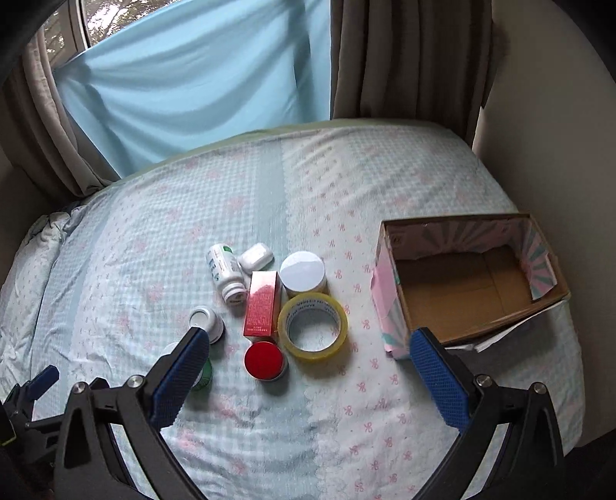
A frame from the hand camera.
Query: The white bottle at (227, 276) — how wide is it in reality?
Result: 0.046 m
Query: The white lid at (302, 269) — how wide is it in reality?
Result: 0.069 m
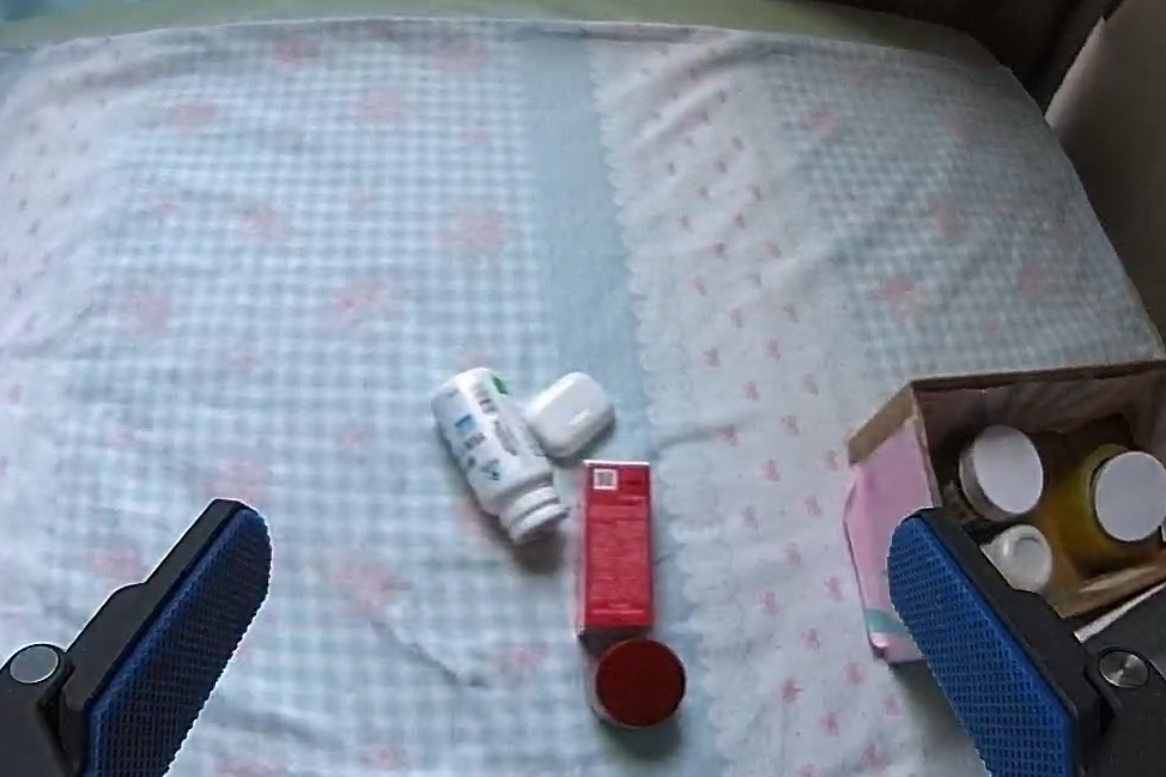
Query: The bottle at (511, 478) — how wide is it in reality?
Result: 0.048 m
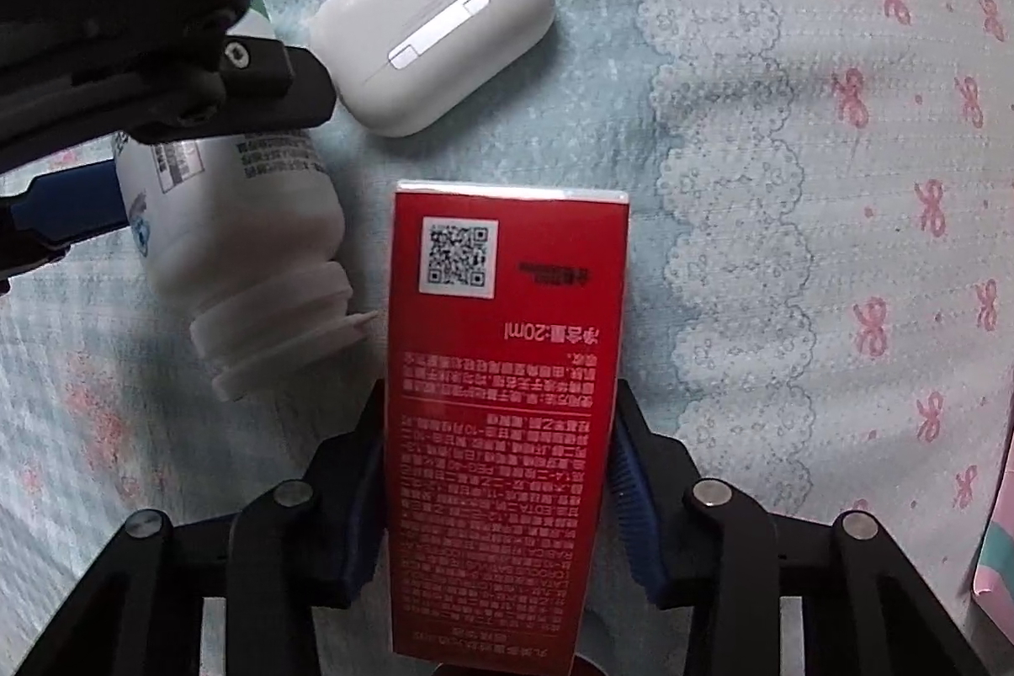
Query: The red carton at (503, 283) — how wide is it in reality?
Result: 0.040 m
